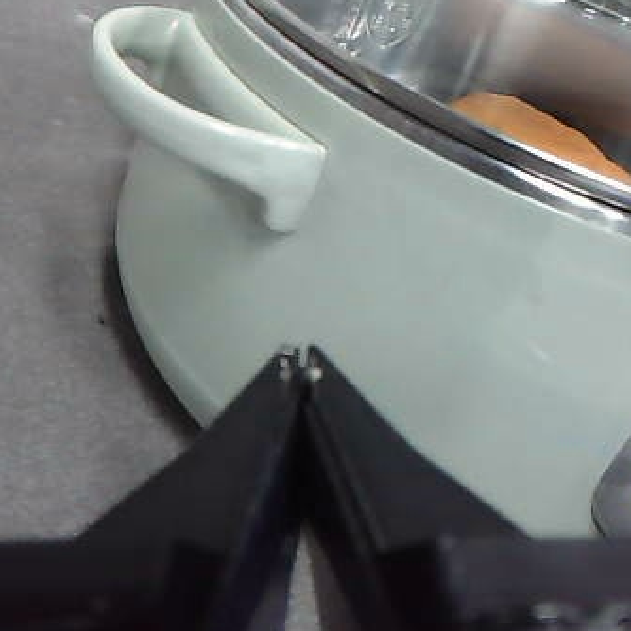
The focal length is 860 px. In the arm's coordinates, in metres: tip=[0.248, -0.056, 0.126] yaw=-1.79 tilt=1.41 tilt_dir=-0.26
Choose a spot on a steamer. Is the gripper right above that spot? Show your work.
Steamer: pixel (437, 295)
Going straight down, the gripper lands: below the image
Offset right in the image ~ 0.040 m
Offset up in the image ~ 0.061 m
Image right, in the arm's axes = (cos(yaw), sin(yaw)) = (cos(-1.79), sin(-1.79)) = (-0.217, -0.976)
Image up, in the arm's axes = (-sin(yaw), cos(yaw)) = (0.976, -0.217)
Move = offset right * image right + offset up * image up = 0.040 * (-0.217, -0.976) + 0.061 * (0.976, -0.217) = (0.051, -0.052) m
Goal = tip + move = (0.248, -0.056) + (0.051, -0.052) = (0.299, -0.108) m
Distance to move = sqrt(0.051**2 + (-0.052)**2) = 0.073 m
Lined up (within 0.02 m)? 0.073 >= 0.02, so no
